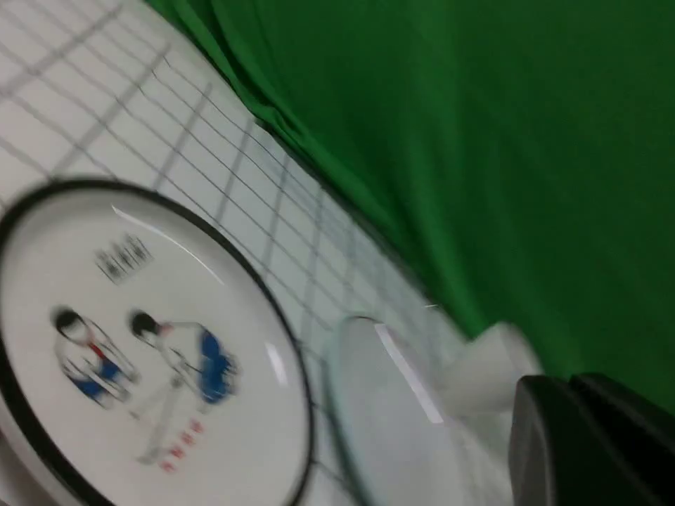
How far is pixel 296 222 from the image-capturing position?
51.2 cm

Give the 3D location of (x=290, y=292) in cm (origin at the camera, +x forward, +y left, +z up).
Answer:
(43.3, 3.3, -2.7)

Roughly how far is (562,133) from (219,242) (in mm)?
436

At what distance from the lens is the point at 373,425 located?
15.27 inches

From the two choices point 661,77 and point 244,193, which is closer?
point 244,193

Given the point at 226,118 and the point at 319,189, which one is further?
the point at 319,189

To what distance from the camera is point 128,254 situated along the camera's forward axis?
31.1 cm

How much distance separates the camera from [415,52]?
1.996ft

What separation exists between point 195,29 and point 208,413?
41.4 cm

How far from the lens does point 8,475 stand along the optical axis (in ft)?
0.682

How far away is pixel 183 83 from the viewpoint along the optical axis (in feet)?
1.758

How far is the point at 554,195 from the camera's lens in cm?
68.4

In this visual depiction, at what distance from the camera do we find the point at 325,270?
49.7cm

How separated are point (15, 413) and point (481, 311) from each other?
0.610 meters

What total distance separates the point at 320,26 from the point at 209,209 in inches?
10.12

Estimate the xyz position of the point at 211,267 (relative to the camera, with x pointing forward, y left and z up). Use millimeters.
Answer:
(348, 70, -8)

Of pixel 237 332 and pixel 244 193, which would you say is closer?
pixel 237 332

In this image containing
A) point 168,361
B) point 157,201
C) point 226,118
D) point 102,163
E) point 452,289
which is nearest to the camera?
point 168,361

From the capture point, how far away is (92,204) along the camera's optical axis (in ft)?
0.983

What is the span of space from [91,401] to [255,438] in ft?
0.283

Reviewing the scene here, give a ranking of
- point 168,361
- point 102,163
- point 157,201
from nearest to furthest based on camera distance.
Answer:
point 168,361
point 157,201
point 102,163

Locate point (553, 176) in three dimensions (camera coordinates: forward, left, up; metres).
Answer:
(0.674, -0.226, 0.080)

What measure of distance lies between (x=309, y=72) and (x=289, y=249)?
220 millimetres
